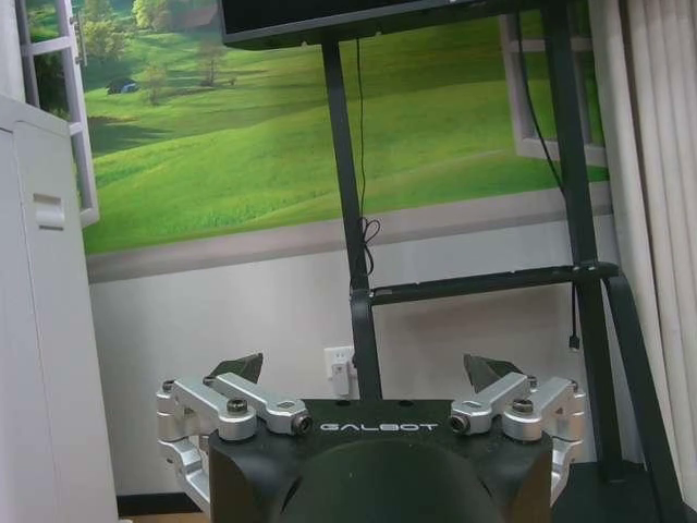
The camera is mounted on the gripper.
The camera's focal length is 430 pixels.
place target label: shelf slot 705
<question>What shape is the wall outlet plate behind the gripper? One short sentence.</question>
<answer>The outlet plate is roughly square.</answer>
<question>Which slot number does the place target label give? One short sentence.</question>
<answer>The label gives slot 705.</answer>
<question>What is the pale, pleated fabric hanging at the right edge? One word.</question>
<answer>Curtain</answer>
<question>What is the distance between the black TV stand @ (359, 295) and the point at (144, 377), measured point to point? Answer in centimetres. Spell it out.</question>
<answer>Seventy-two centimetres.</answer>
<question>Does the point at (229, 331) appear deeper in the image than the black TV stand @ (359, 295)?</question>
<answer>Yep.</answer>
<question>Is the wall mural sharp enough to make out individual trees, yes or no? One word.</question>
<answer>Yes</answer>
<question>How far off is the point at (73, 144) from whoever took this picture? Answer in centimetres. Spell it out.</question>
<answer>One hundred twenty-two centimetres.</answer>
